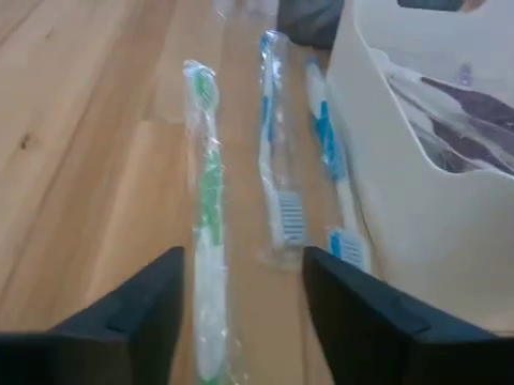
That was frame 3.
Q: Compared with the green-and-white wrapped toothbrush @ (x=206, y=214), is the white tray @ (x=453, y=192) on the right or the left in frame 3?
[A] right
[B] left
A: A
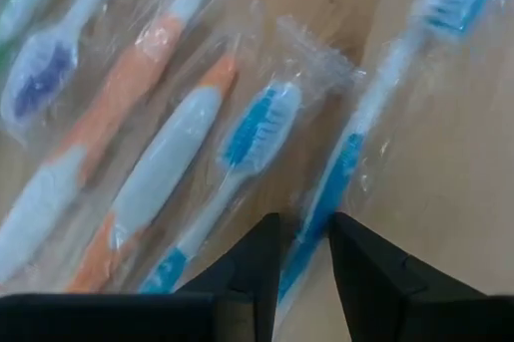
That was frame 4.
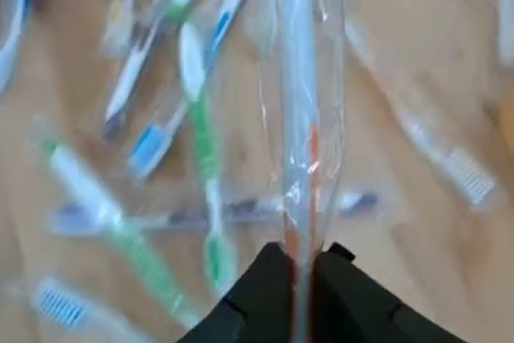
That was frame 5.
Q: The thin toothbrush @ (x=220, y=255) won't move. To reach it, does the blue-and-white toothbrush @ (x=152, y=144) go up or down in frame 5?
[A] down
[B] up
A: A
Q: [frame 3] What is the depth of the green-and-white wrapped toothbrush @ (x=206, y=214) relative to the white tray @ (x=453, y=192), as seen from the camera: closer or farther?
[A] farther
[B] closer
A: A
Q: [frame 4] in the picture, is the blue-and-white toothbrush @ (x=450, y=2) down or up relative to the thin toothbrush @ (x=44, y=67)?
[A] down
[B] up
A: B
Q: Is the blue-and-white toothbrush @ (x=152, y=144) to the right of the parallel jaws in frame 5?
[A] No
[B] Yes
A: A
